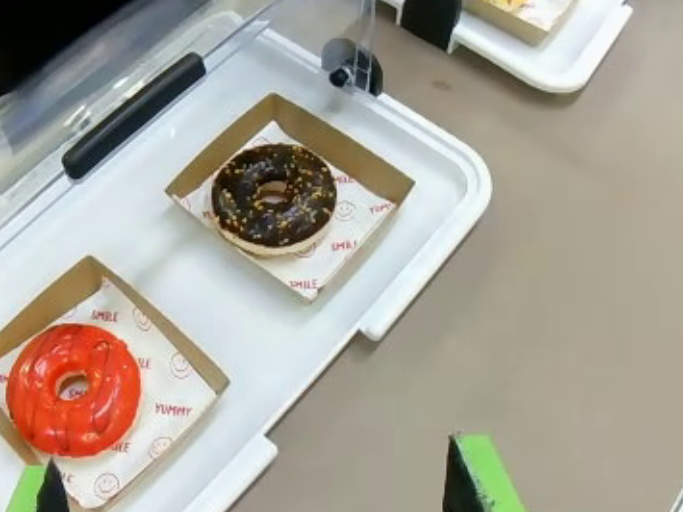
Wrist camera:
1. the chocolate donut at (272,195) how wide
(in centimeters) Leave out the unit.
9.0
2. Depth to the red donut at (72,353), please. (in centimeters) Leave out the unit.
44.8
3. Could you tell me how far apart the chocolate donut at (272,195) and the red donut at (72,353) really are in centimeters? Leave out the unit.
18.4
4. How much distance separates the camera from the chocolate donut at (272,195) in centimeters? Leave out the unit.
51.2
